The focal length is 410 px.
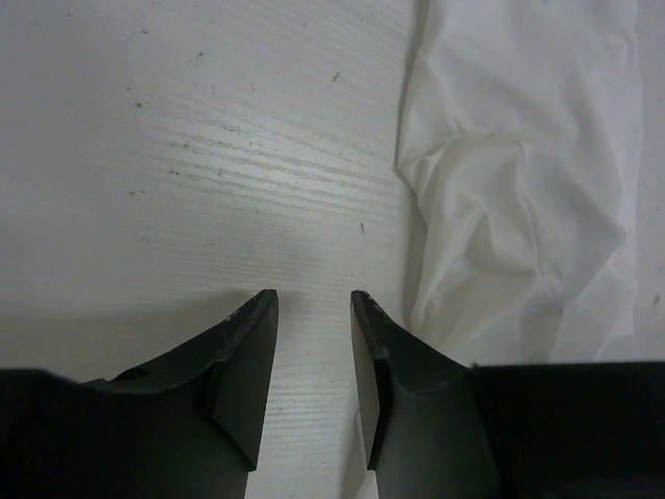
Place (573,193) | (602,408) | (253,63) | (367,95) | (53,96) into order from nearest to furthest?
1. (602,408)
2. (53,96)
3. (253,63)
4. (367,95)
5. (573,193)

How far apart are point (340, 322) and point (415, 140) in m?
0.092

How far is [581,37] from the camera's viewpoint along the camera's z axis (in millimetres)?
246

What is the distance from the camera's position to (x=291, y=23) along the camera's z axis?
0.157m

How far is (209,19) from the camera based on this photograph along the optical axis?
143 millimetres

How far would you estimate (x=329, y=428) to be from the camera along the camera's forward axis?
0.187 m

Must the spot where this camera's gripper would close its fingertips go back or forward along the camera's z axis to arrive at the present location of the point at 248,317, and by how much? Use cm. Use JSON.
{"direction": "back", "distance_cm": 3.5}

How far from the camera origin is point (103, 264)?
0.443 ft

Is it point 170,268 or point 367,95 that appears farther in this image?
point 367,95

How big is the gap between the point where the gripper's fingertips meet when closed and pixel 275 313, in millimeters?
17

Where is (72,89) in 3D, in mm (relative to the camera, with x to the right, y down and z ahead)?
(-79, -52, 126)

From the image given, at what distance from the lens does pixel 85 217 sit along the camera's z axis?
131 millimetres

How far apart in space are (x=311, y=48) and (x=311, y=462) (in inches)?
7.04

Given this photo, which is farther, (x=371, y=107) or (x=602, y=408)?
(x=371, y=107)

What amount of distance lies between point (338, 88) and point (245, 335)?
11.6 cm

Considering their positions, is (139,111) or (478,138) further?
(478,138)

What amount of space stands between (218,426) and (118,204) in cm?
9.0

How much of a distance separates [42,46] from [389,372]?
5.40 inches

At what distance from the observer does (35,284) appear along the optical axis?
0.126m

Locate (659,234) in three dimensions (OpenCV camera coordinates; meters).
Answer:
(0.268, -0.017, 0.321)

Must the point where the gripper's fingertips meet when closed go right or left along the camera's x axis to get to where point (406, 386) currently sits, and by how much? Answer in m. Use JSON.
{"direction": "right", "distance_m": 0.017}

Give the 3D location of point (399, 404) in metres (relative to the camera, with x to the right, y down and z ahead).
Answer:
(0.011, 0.023, 0.061)

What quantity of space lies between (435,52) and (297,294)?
0.435 ft

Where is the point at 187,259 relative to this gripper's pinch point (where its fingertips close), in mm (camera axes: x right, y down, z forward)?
(-45, -15, -2)

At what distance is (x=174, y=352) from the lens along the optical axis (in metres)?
0.089

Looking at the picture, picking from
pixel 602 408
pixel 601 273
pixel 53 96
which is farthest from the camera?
pixel 601 273

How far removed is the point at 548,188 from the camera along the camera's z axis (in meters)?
0.245
